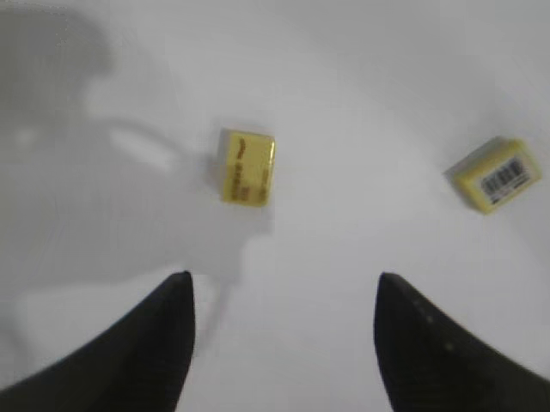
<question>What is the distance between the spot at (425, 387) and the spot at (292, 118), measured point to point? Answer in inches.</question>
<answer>5.1</answer>
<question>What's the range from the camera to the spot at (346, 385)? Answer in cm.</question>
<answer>21.2</answer>
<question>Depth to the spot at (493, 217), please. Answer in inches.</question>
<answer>8.0</answer>
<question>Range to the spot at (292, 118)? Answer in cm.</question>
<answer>19.0</answer>
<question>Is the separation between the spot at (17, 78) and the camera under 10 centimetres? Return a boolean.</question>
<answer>False</answer>
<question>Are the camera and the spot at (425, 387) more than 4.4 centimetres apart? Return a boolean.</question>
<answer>True</answer>
